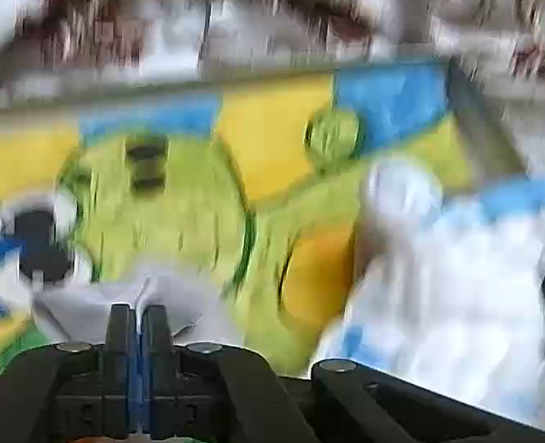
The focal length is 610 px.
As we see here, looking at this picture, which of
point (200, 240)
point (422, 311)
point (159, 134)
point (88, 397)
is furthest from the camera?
point (159, 134)

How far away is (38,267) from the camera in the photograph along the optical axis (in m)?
0.303

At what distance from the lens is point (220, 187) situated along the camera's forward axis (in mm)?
331

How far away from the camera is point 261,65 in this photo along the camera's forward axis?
0.362m

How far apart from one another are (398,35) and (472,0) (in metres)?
0.061

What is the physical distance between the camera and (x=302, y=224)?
1.025 ft

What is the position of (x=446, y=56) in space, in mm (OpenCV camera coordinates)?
(107, -95, 350)

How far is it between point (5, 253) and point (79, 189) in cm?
5.6

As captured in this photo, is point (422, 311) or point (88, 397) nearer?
point (88, 397)

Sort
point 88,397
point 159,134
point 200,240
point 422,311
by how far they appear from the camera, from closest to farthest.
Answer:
point 88,397 < point 422,311 < point 200,240 < point 159,134

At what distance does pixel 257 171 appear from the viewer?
0.335 meters

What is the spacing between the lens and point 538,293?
18.1cm

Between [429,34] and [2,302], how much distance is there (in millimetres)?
322

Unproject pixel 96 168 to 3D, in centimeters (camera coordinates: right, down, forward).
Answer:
(-10.2, -3.0, 34.4)

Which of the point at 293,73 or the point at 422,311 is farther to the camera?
the point at 293,73

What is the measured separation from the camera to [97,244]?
0.312 meters

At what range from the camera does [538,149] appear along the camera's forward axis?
11.75 inches

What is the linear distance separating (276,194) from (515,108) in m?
0.147

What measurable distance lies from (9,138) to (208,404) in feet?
1.030

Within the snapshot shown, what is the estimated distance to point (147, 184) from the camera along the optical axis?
1.099 ft

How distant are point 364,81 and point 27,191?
0.210m

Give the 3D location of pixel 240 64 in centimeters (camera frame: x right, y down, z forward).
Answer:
(-1.8, -9.5, 36.4)

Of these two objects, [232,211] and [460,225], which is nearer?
[460,225]
